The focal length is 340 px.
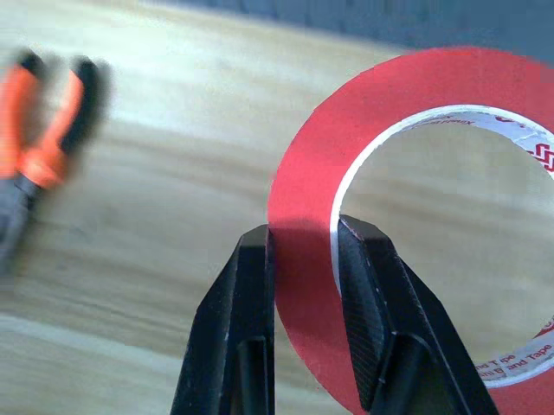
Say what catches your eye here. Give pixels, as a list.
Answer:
- red tape (407,130)

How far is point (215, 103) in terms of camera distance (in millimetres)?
237

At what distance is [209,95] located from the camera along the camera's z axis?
0.782 feet

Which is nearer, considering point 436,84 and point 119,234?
point 436,84

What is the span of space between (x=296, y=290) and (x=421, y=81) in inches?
2.73

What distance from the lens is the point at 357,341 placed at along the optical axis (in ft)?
0.239

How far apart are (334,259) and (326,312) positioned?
0.047 ft

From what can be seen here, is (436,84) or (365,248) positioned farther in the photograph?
(436,84)

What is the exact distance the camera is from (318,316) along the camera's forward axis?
0.091m

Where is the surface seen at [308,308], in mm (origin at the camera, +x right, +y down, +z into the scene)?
(10, 27, 92)

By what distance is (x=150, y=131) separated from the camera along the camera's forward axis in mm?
229

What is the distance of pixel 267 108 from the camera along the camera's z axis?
9.31 inches

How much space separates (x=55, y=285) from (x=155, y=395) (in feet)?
0.289

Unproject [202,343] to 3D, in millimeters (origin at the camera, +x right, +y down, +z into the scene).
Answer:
(-13, 25, 61)

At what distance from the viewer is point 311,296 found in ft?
0.300

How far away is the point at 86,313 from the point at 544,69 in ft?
0.784

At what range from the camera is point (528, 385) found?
94 mm

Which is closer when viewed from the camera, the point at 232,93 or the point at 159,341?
the point at 159,341
